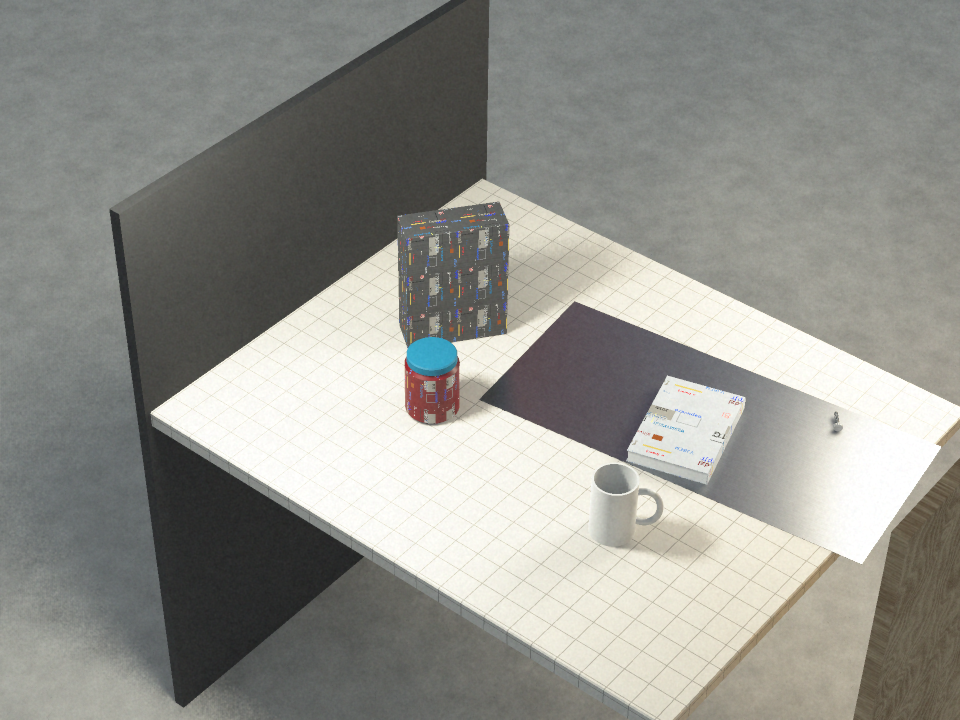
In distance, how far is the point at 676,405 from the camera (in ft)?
9.87

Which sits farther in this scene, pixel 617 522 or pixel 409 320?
pixel 409 320

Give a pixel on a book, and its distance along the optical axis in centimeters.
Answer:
[686, 430], 296.7 centimeters

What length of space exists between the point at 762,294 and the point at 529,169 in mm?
681

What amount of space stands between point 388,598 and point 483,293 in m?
0.79

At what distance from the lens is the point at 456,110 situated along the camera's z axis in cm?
333.6

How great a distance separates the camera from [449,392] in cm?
297.1

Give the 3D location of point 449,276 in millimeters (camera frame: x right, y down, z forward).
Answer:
(-47, -128, 3065)

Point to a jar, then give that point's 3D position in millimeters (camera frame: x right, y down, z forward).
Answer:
(432, 380), at (-70, 30, 2944)

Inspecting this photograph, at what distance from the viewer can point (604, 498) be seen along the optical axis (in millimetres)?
2759

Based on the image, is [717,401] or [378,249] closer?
[717,401]

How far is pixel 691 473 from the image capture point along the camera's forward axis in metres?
2.91

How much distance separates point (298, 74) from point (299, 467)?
7.390ft

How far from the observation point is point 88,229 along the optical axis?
4.50 metres

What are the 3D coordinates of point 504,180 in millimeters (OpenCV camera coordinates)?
(57, -418, 4660)

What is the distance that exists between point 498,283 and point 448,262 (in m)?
0.10

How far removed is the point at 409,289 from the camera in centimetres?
306.1

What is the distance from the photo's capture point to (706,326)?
3190 mm
